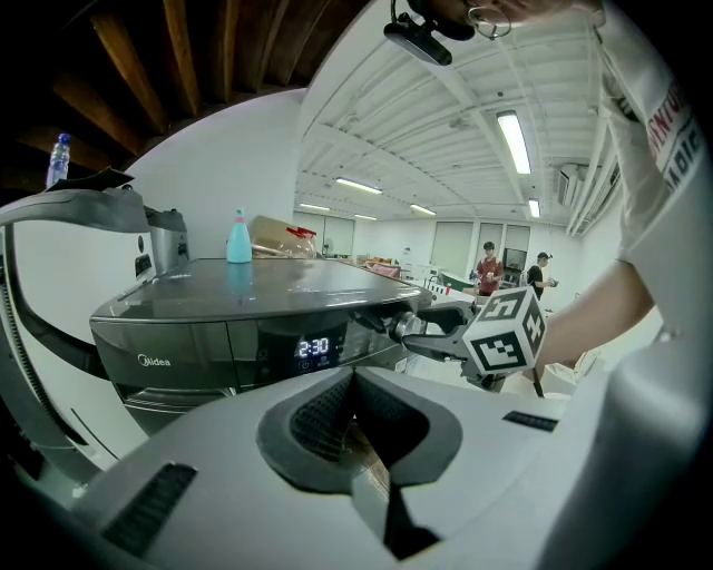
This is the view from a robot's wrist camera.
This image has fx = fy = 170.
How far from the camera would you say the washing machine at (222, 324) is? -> ~14.9 centimetres
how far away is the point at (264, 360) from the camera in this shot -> ~17.8 centimetres
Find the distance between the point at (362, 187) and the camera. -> ~344.7 centimetres
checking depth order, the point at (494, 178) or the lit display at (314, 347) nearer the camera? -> the lit display at (314, 347)
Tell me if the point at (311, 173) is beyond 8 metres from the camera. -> no
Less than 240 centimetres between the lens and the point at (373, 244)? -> no
